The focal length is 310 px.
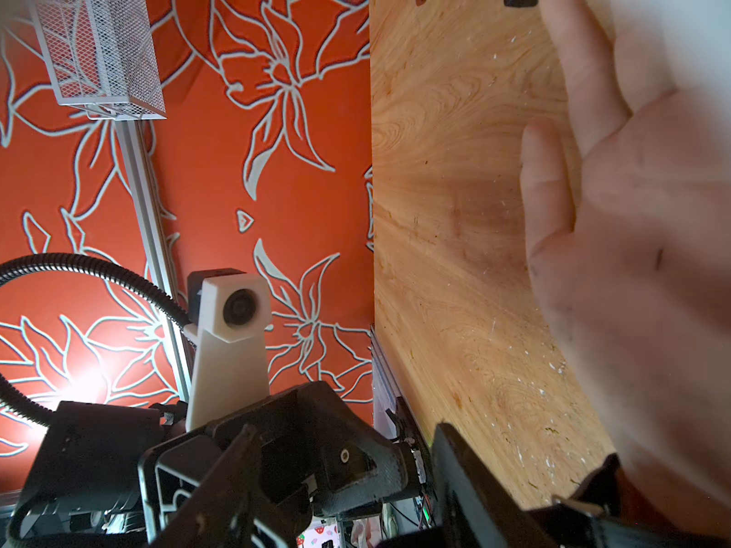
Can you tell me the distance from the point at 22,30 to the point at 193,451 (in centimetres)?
72.0

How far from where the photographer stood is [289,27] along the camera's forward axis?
52.6 cm

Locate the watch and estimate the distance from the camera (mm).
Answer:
(606, 517), 84 mm

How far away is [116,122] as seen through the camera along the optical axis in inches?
19.61

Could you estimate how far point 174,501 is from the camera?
0.426 feet

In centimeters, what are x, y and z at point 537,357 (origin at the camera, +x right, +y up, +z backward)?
(10.9, -5.0, -20.5)

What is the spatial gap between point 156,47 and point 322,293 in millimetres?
512

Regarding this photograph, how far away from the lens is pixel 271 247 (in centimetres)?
62.7

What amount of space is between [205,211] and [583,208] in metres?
0.617

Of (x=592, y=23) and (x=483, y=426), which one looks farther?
(x=483, y=426)

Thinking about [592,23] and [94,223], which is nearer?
[592,23]

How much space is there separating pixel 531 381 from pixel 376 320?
0.446 metres

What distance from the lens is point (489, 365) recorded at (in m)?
0.260

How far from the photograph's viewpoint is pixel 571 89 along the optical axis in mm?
126

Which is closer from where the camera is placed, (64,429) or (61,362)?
(64,429)

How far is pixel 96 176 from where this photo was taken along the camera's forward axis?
0.523m

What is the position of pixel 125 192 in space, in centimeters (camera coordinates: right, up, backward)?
(-44.7, 14.2, -53.9)

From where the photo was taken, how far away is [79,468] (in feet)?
0.542
